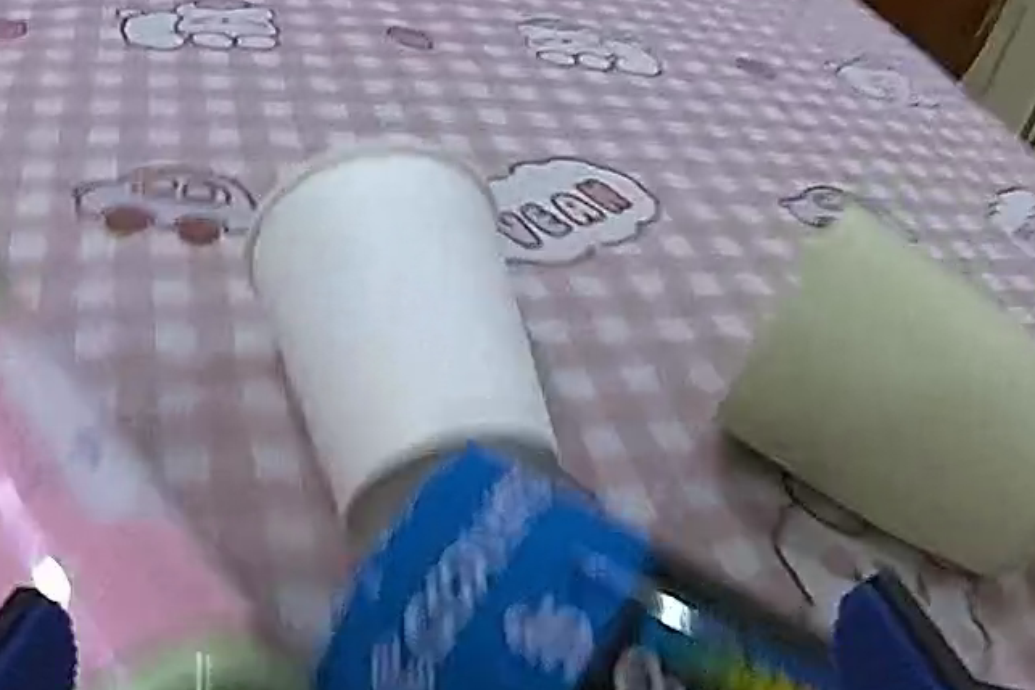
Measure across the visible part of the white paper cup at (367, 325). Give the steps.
Real size ≈ 5.9 cm
Endpoints: (280, 350), (511, 286)
Size in pixels = √((511 - 280)² + (350 - 286)²) = 240 px
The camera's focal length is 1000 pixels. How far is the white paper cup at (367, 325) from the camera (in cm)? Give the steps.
Depth = focal length · real size / size in pixels = 1000 · 5.9 / 240 = 24.6 cm
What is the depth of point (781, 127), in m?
0.49
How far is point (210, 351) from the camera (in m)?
0.29
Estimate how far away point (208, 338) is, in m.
0.29
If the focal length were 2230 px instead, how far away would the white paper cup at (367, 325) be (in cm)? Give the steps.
Depth = focal length · real size / size in pixels = 2230 · 5.9 / 240 = 54.8 cm
